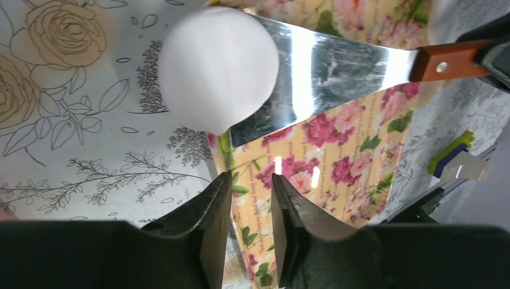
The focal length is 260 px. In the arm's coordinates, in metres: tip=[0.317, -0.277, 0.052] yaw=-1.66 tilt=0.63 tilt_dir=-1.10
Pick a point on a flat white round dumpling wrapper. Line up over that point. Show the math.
Flat white round dumpling wrapper: at (218, 67)
Where the gripper would land: (224, 150)
Offset right in the picture: about -0.014 m
Offset up in the picture: about 0.064 m
Picture right, in the arm's axes = (cos(yaw), sin(yaw)) = (cos(-1.66), sin(-1.66)) = (-0.089, -0.996)
Picture up, in the arm's axes = (-sin(yaw), cos(yaw)) = (0.996, -0.089)
Move = offset right * picture right + offset up * picture up = -0.014 * (-0.089, -0.996) + 0.064 * (0.996, -0.089) = (0.065, 0.008) m
Target = tip + move = (0.317, -0.277) + (0.065, 0.008) = (0.382, -0.269) m
Distance to move = sqrt(0.065^2 + 0.008^2) = 0.065 m
Lined up before moving (within 0.02 m)? 0.065 >= 0.02, so no
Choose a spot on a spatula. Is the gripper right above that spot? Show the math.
Spatula: at (337, 66)
Where the gripper would land: (224, 150)
Offset right in the picture: about 0.061 m
Offset up in the picture: about 0.056 m
Picture right, in the arm's axes = (cos(yaw), sin(yaw)) = (cos(-1.66), sin(-1.66)) = (-0.089, -0.996)
Picture up, in the arm's axes = (-sin(yaw), cos(yaw)) = (0.996, -0.089)
Move = offset right * picture right + offset up * picture up = 0.061 * (-0.089, -0.996) + 0.056 * (0.996, -0.089) = (0.050, -0.066) m
Target = tip + move = (0.317, -0.277) + (0.050, -0.066) = (0.367, -0.343) m
Distance to move = sqrt(0.050^2 + (-0.066)^2) = 0.083 m
Lined up (within 0.02 m)? 0.083 >= 0.02, so no
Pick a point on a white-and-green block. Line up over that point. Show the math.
White-and-green block: at (457, 159)
Where the gripper would land: (224, 150)
Offset right in the picture: about 0.381 m
Offset up in the picture: about -0.130 m
Picture right, in the arm's axes = (cos(yaw), sin(yaw)) = (cos(-1.66), sin(-1.66)) = (-0.089, -0.996)
Picture up, in the arm's axes = (-sin(yaw), cos(yaw)) = (0.996, -0.089)
Move = offset right * picture right + offset up * picture up = 0.381 * (-0.089, -0.996) + (-0.130) * (0.996, -0.089) = (-0.163, -0.368) m
Target = tip + move = (0.317, -0.277) + (-0.163, -0.368) = (0.154, -0.645) m
Distance to move = sqrt((-0.163)^2 + (-0.368)^2) = 0.402 m
Lined up before moving (within 0.02 m)? 0.402 >= 0.02, so no
